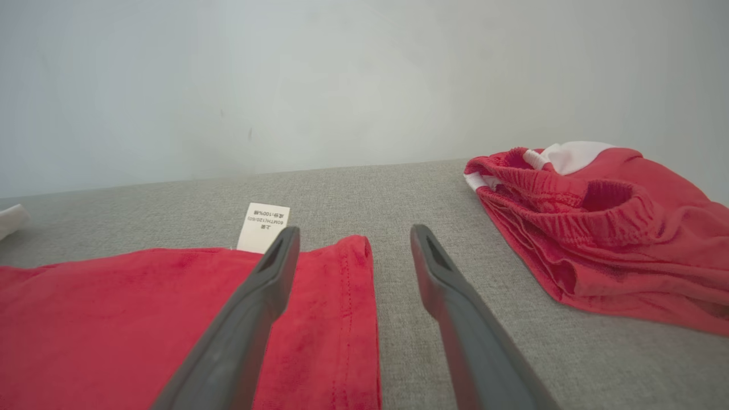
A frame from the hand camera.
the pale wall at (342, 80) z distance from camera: 40.6 centimetres.
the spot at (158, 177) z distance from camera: 47.5 centimetres.
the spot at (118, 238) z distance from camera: 20.0 centimetres.
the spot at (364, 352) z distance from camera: 12.3 centimetres.
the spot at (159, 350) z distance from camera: 14.0 centimetres.
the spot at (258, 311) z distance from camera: 7.5 centimetres.
